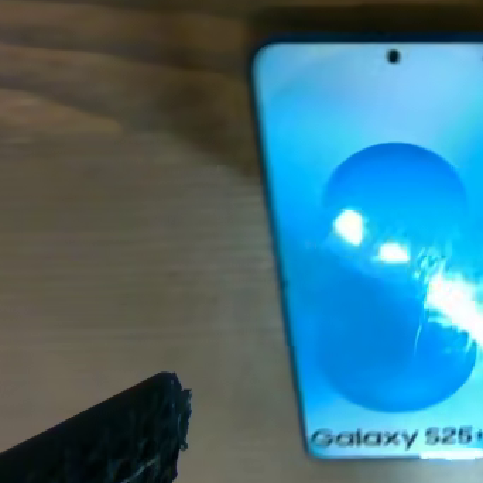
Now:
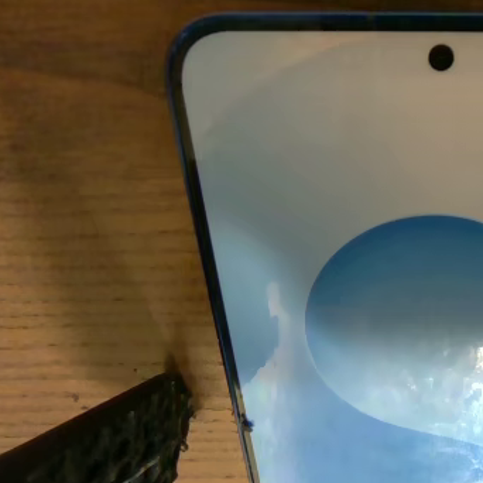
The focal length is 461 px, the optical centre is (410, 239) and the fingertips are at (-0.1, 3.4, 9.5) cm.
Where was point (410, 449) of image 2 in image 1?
[390, 294]
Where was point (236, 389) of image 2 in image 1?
[279, 259]
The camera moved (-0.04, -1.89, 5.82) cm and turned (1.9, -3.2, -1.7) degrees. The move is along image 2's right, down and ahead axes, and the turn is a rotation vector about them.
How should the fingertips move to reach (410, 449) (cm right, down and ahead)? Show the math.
Match in image 1: (390, 294)
Lens distortion: small
Without the rotation = (390, 294) rotated by (-1.9, 3.2, 1.7) degrees = (414, 309)
Parallax in y = 309 - 449 = -140 px
Pixels from centre = 309 - 239 = 70 px
Depth = (focal length * move down - pixels from centre * move ahead) / parallax = (461 * (-1.89) - 70 * 5.82) / (-140) = (-871.29 - 407.4) / (-140) = -1278.69 / (-140) = 9.1 cm
Right of the camera = (x - centre x) * depth / focal length = (410 - 410) * 9.1 / 461 = 0.0 cm
Down from the camera = (y - centre y) * depth / focal length = (449 - 239) * 9.1 / 461 = 4.1 cm
From the fingertips = (right, down, depth) - fingertips = (0.0, 4.1, 9.1) - (-0.1, 3.4, 9.5) = (0.1, 0.7, -0.4) cm
Would closing now pinch that exact spot? yes
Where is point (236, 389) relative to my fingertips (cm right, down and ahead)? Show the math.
Match in image 1: (279, 259)
Lens distortion: small
Without the rotation = (279, 259) rotated by (-1.9, 3.2, 1.7) degrees = (305, 270)
Parallax in y = 270 - 389 = -119 px
Pixels from centre = 270 - 239 = 31 px
Depth = (focal length * move down - pixels from centre * move ahead) / parallax = (461 * (-1.89) - 31 * 5.82) / (-119) = (-871.29 - 180.42) / (-119) = -1051.71 / (-119) = 8.8 cm
Right of the camera = (x - centre x) * depth / focal length = (236 - 410) * 8.8 / 461 = -3.3 cm
Down from the camera = (y - centre y) * depth / focal length = (389 - 239) * 8.8 / 461 = 2.9 cm
From the fingertips = (right, down, depth) - fingertips = (-3.3, 2.9, 8.8) - (-0.1, 3.4, 9.5) = (-3.2, -0.5, -0.7) cm
Would closing now pinch that exact spot? maybe
